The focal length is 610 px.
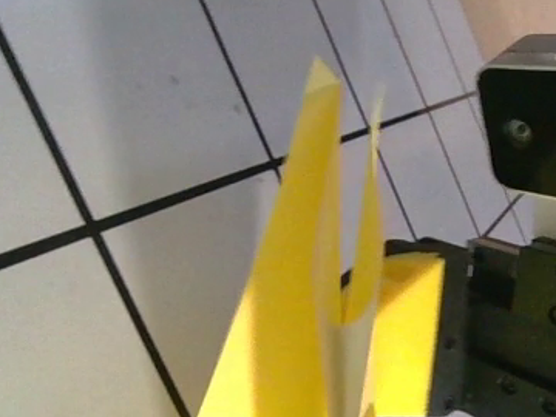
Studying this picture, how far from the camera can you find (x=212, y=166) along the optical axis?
0.235 meters

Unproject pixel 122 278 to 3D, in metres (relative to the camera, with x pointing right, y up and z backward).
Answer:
(-0.046, -0.021, -0.187)

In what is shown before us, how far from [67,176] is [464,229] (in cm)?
29.5

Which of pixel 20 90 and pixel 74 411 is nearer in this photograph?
pixel 74 411

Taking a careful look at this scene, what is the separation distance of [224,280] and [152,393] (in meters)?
0.052

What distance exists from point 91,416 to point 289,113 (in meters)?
0.170

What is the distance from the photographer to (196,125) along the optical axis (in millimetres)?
236

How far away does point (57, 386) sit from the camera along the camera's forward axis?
159 mm

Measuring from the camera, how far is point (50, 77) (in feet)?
0.630

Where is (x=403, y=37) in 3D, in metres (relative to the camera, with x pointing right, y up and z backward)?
(0.090, 0.120, -0.438)

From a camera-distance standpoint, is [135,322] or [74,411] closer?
[74,411]

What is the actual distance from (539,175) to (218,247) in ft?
0.366

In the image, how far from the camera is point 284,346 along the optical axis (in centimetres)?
11.8

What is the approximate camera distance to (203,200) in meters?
0.225

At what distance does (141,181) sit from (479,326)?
0.124m

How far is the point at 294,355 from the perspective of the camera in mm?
118

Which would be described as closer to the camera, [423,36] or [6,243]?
[6,243]

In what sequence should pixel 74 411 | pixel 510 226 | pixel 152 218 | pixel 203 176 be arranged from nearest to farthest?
pixel 74 411, pixel 152 218, pixel 203 176, pixel 510 226

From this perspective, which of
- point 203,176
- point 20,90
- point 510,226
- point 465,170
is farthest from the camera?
point 510,226

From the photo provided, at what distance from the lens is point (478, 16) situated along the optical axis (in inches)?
23.91

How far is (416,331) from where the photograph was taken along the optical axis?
7.22 inches

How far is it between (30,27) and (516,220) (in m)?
0.429

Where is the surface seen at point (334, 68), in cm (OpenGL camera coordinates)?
(3.1, 7.5, -33.8)
